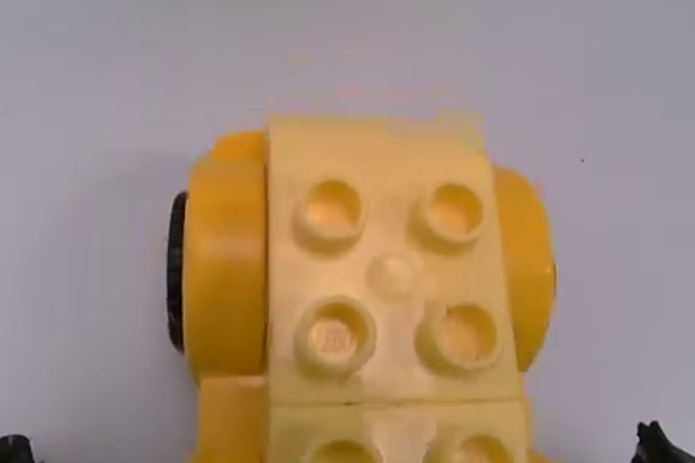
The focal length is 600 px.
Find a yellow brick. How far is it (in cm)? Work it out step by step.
Location: (390, 290)
Opposite edges: (268, 261), (502, 256)
Span in pixels = √((502 - 268)² + (261 - 256)²) = 234 px
Real span ≈ 3.2 cm
Distance = focal length · real span / span in pixels = 600 · 3.2 / 234 = 8.2 cm
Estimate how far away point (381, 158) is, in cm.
8.7
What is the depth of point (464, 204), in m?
0.086
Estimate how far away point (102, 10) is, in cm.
13.4
